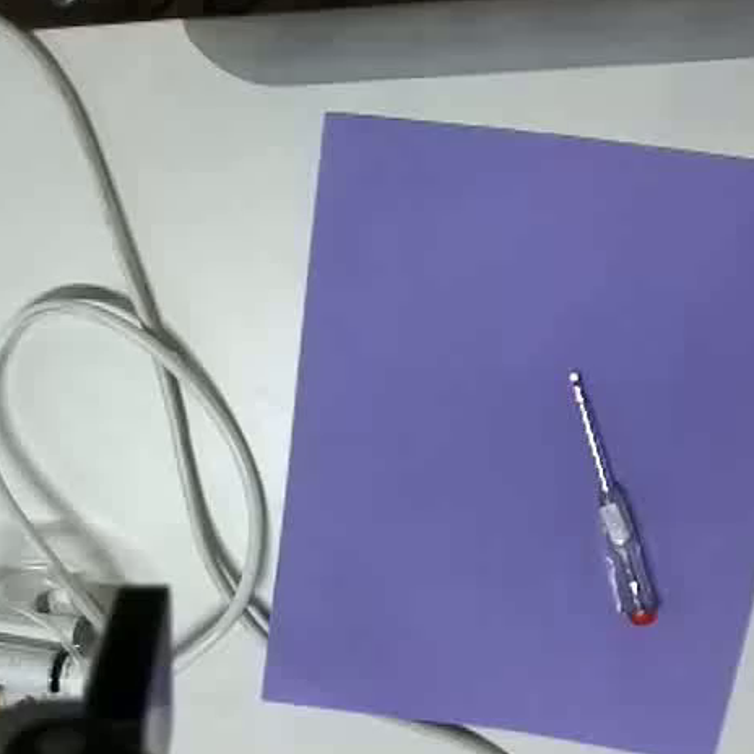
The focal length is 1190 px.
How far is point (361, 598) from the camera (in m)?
0.68
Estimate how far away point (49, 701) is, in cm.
69.1
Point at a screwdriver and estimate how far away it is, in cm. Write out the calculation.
Pixel: (618, 524)
Endpoints: (569, 374), (644, 625)
Apparent span = sqrt((644 - 569)**2 + (625 - 374)**2) = 262 px
Actual span ~ 14.3 cm
Depth = focal length * actual span / apparent span = 1190 * 14.3 / 262 = 65.0 cm
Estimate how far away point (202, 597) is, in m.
0.71
